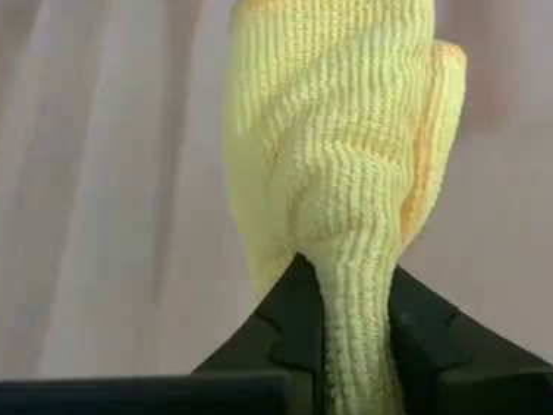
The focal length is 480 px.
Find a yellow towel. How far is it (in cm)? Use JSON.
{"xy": [345, 82], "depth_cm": 10.2}
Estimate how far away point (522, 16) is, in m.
0.183
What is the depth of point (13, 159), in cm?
21.0
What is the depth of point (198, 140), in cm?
19.5
